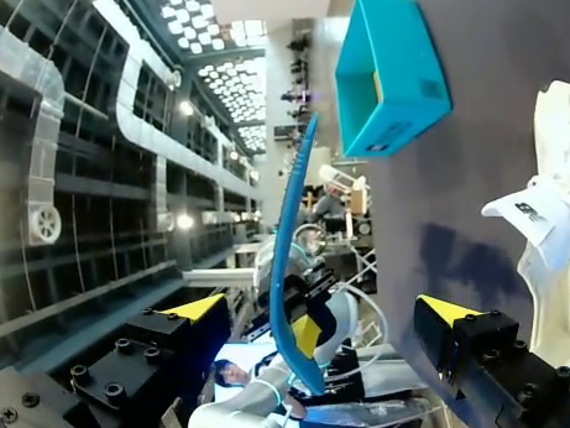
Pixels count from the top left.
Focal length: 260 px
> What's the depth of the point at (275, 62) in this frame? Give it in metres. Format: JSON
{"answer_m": 6.915}
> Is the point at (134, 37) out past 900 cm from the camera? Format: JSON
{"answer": false}
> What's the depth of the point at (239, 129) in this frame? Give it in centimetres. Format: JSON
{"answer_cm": 805.4}
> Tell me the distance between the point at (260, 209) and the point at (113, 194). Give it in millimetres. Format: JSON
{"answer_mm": 4582}
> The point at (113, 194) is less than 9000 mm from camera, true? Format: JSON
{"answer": true}
